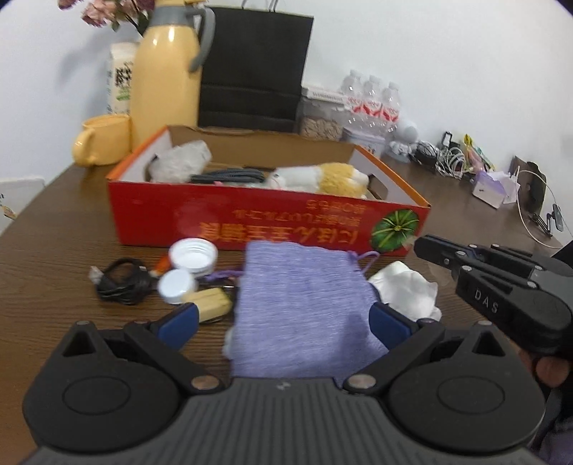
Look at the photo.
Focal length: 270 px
### The spot at [278, 118] and the brown desk located at [54, 250]: which one is nearer to the camera? Answer in a sentence.
The brown desk located at [54, 250] is nearer the lens.

### What depth would a depth sensor at the camera report for the purple knitted pouch located at [301, 308]? Report lengths in cm. Round it. Tell me briefly.
Maybe 17 cm.

### nearer the camera? the small cream-coloured block located at [211, 304] or the crumpled white tissue located at [408, 290]
Answer in a sentence.
The closer one is the small cream-coloured block.

### I want to know how far the red cardboard box located at [265, 222] is from the camera. Report lengths in cm. Round it. Answer in a sentence.
It's 24 cm away.

### From this vantage point, how far off is the spot at [179, 227]? Report lengths in cm. Round it. Answer in a sentence.
It's 23 cm away.

### is the spot at [174, 119] closer than 25 cm to the camera
Return a boolean.
False

### Is the spot at [170, 379] further away from the camera than the spot at [231, 259]? Return a boolean.
False

